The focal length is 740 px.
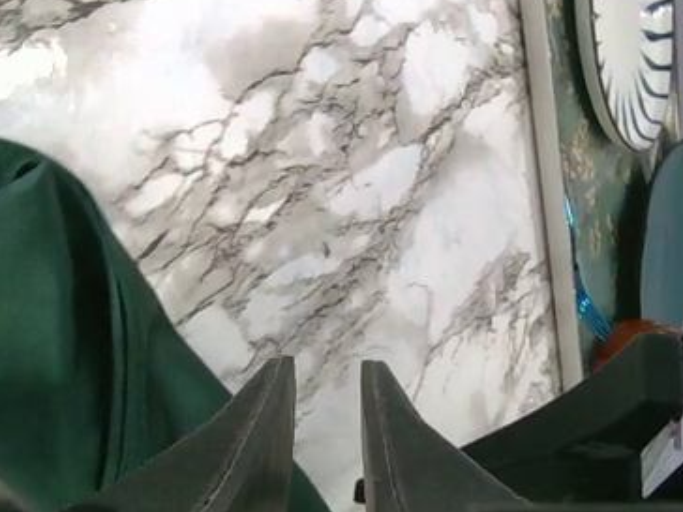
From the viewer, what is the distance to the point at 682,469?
0.209 metres

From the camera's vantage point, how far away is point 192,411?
0.208m

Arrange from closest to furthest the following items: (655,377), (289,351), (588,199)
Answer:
(655,377) < (289,351) < (588,199)

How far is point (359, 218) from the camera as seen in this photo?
317 mm

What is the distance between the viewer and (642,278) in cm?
56.8

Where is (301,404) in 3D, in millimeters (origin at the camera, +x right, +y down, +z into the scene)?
(-16, 59, 291)

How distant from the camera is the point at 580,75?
494 millimetres

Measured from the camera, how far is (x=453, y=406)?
392 mm

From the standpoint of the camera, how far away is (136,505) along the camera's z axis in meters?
0.076

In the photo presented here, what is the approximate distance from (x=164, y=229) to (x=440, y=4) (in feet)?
0.664

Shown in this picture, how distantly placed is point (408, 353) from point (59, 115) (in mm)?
203

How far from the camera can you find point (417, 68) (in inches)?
13.79

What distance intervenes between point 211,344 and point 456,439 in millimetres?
195

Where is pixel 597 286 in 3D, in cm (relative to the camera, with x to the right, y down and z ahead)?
(19.1, 2.3, 54.2)

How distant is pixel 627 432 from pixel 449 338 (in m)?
0.199

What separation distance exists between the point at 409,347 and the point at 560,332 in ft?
0.620

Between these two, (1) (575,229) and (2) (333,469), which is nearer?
(2) (333,469)

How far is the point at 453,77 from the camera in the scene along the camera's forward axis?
37.7cm

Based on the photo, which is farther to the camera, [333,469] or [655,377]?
[333,469]

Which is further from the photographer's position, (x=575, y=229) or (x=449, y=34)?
(x=575, y=229)

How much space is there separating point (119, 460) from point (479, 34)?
303 millimetres

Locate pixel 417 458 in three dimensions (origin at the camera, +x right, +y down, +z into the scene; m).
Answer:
(0.010, 0.026, 0.092)

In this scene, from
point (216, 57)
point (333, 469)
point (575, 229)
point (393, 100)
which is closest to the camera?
point (216, 57)
